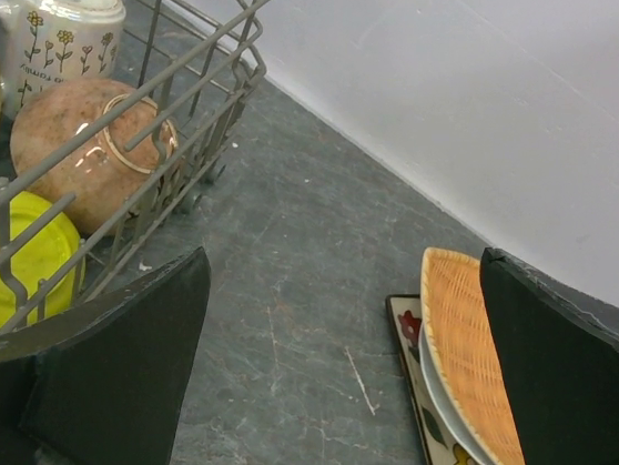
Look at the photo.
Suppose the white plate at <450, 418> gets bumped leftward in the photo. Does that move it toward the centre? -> Yes
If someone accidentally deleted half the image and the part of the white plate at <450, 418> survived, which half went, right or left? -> Left
